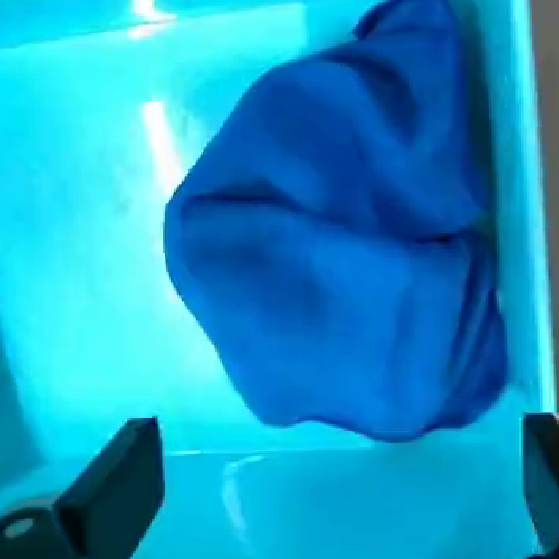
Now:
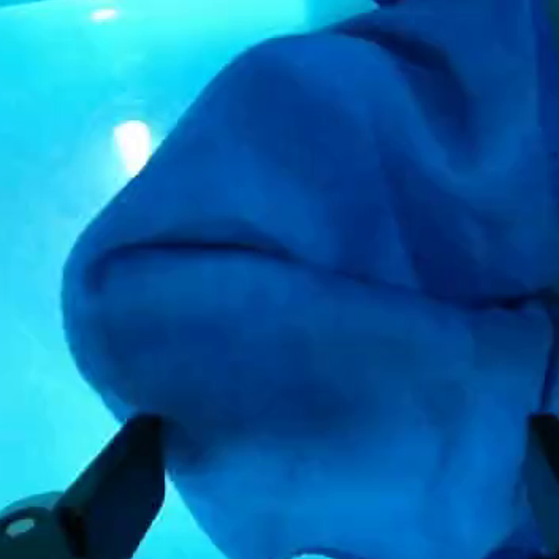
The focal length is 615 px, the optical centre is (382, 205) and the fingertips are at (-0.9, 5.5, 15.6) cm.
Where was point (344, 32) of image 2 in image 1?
[333, 59]
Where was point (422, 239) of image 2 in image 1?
[382, 197]
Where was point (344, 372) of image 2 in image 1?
[334, 282]
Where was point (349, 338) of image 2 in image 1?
[336, 261]
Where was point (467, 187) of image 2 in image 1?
[414, 165]
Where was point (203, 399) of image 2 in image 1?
[247, 303]
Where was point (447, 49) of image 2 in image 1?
[401, 69]
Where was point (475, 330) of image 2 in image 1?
[419, 258]
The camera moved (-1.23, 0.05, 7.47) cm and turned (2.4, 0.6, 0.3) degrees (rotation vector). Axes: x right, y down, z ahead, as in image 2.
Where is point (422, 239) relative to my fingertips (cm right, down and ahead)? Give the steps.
In image 1: (382, 197)
Lens distortion: small
Without the rotation = (382, 197) rotated by (-2.4, -0.6, -0.3) degrees = (376, 223)
Shift in x = 376 - 422 = -46 px
Pixels from centre = 376 - 382 = -6 px
Depth = (focal length * move right - pixels from centre * move ahead) / shift = (615 * (-1.23) - (-6) * 7.47) / (-46) = (-756.45 - (-44.82)) / (-46) = -711.63 / (-46) = 15.5 cm
Right of the camera = (x - centre x) * depth / focal length = (422 - 382) * 15.5 / 615 = 1.0 cm
Down from the camera = (y - centre y) * depth / focal length = (239 - 205) * 15.5 / 615 = 0.9 cm
Offset = (right, down, depth) - fingertips = (1.0, 0.9, 15.5) - (-0.9, 5.5, 15.6) = (1.9, -4.6, -0.1) cm
Would closing now pinch that exact spot? no
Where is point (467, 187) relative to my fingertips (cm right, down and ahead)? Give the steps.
In image 1: (414, 165)
Lens distortion: small
Without the rotation = (414, 165) rotated by (-2.4, -0.6, -0.3) degrees = (407, 191)
Shift in x = 407 - 467 = -60 px
Pixels from centre = 407 - 382 = 25 px
Depth = (focal length * move right - pixels from centre * move ahead) / shift = (615 * (-1.23) - 25 * 7.47) / (-60) = (-756.45 - 186.75) / (-60) = -943.2 / (-60) = 15.7 cm
Right of the camera = (x - centre x) * depth / focal length = (467 - 382) * 15.7 / 615 = 2.2 cm
Down from the camera = (y - centre y) * depth / focal length = (187 - 205) * 15.7 / 615 = -0.5 cm
Offset = (right, down, depth) - fingertips = (2.2, -0.5, 15.7) - (-0.9, 5.5, 15.6) = (3.1, -6.0, 0.1) cm
Would closing now pinch that exact spot? no
